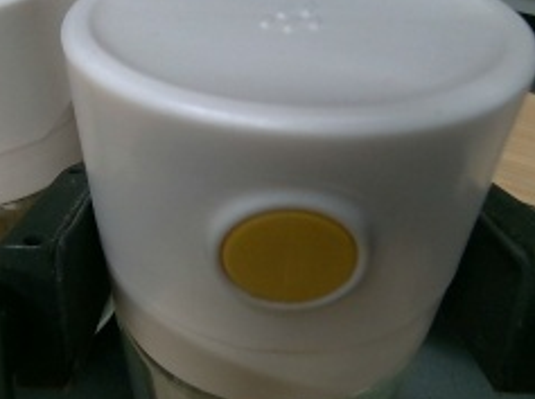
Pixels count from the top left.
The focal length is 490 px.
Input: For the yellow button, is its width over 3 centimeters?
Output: Nope.
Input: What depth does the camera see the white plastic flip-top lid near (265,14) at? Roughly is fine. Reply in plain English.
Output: The distance from the camera to the white plastic flip-top lid near (265,14) is 6 centimeters.
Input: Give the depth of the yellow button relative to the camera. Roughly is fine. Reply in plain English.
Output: Judging by eye, the yellow button is 5 centimeters from the camera.
